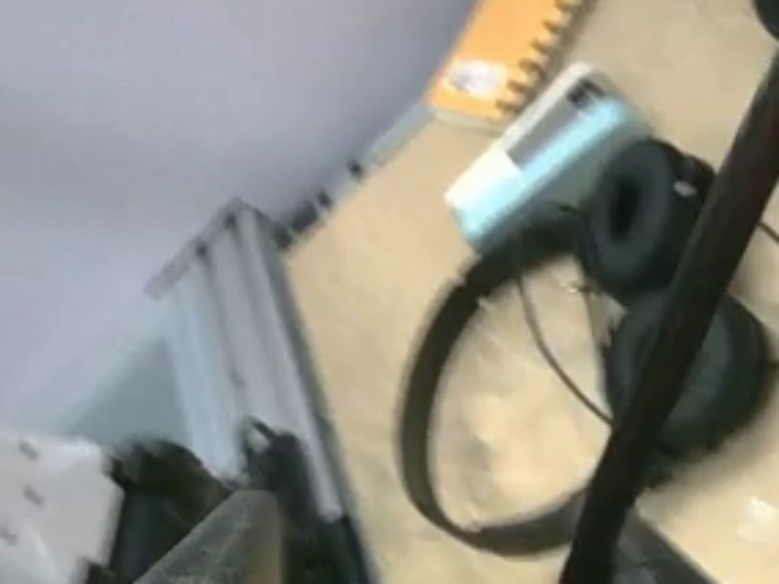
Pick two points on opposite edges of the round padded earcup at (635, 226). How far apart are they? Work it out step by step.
True span: about 6.5 cm
Opposite edges: (607, 292), (669, 148)
Apparent span = sqrt((669 - 607)^2 + (292 - 148)^2) = 157 px
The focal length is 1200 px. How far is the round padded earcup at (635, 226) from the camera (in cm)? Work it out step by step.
Depth = focal length * true span / apparent span = 1200 * 6.5 / 157 = 49.7 cm
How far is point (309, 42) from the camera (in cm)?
72.4
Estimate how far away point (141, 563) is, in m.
0.505
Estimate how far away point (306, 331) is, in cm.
71.3
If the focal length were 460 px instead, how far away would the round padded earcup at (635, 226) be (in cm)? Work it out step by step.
Depth = focal length * true span / apparent span = 460 * 6.5 / 157 = 19.0 cm
